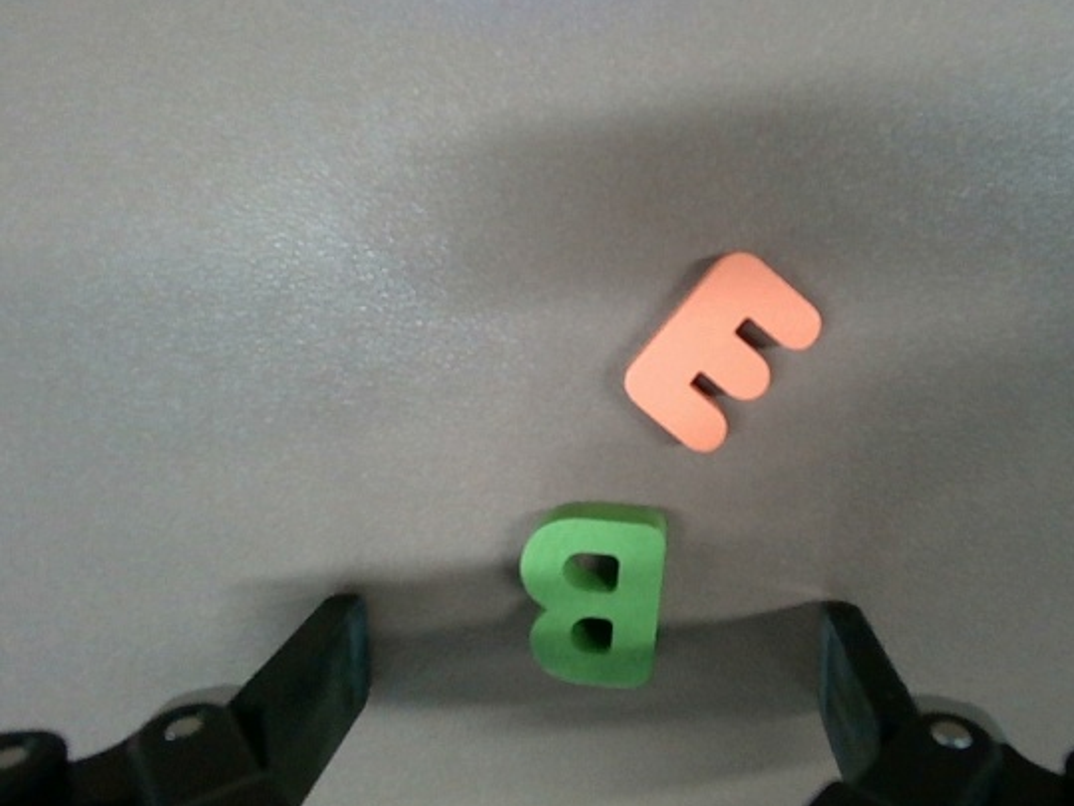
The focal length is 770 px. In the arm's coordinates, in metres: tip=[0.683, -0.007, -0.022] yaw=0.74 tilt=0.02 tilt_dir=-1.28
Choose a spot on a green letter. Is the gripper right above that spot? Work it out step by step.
Green letter: pixel (593, 556)
Spot straight below the gripper: (594, 638)
Gap right in the picture ≈ 0.002 m
Gap up in the picture ≈ 0.024 m
Picture right, in the arm's axes = (cos(yaw), sin(yaw)) = (cos(0.74), sin(0.74)) = (0.738, 0.674)
Picture up, in the arm's axes = (-sin(yaw), cos(yaw)) = (-0.674, 0.738)
Move = gap right × picture right + gap up × picture up = 0.002 × (0.738, 0.674) + 0.024 × (-0.674, 0.738) = (-0.015, 0.019) m
New position = tip + move = (0.683, -0.007) + (-0.015, 0.019) = (0.668, 0.012) m
Length of the move = √((-0.015)² + 0.019²) = 0.024 m
Lined up (within 0.02 m)? 0.024 ≥ 0.02, so no
